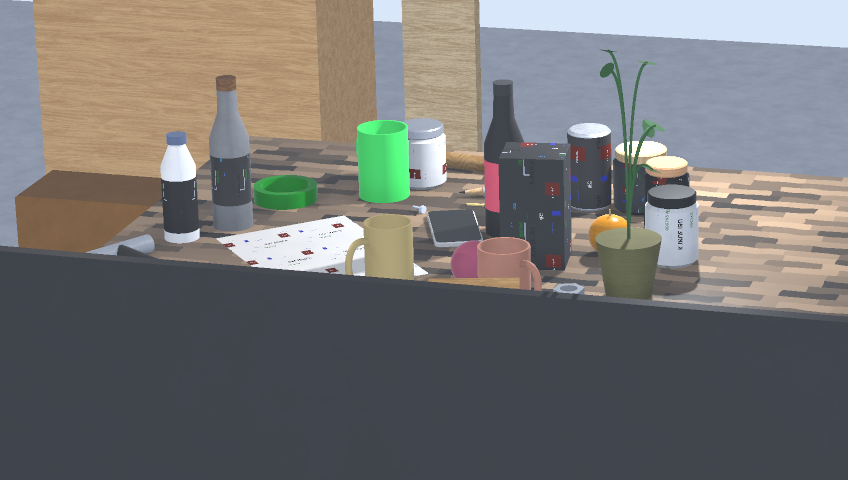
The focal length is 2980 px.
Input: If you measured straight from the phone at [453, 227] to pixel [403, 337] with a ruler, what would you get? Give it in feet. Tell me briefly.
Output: Somewhere around 2 ft.
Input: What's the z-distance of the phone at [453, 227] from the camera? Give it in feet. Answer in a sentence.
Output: It's 15 ft away.
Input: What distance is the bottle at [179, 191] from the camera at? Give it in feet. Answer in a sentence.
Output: The depth is 14 ft.
